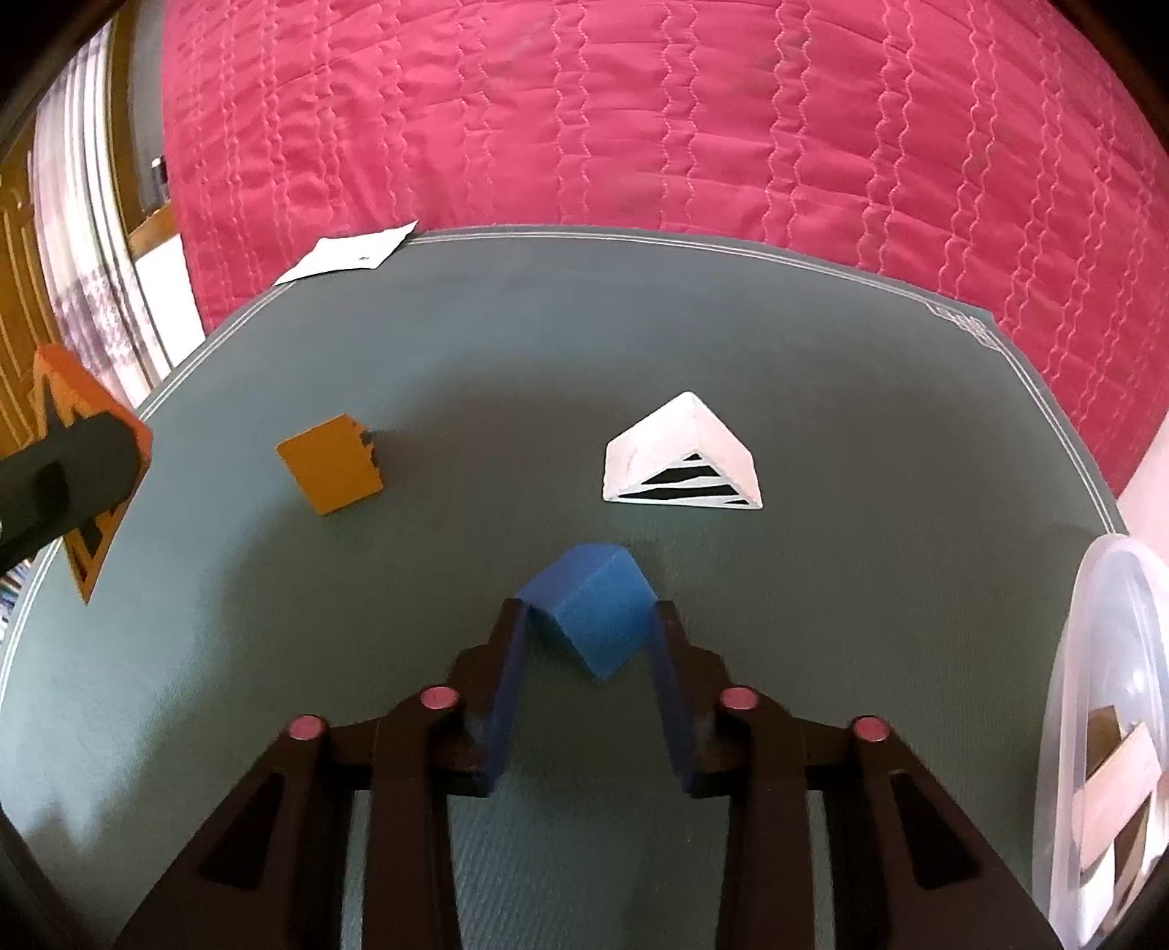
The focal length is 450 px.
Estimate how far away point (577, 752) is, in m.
0.11
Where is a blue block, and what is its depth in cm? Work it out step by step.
Position in the image: (594, 595)
Edge pixels: (562, 635), (636, 563)
Span in the image = sqrt((636 - 562)^2 + (635 - 563)^2) = 103 px
Physical span: about 2.8 cm
Distance = focal length * physical span / span in the image = 450 * 2.8 / 103 = 12.2 cm
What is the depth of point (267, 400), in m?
0.22
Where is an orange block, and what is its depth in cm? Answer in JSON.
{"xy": [330, 463], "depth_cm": 14.7}
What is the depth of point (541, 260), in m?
0.32
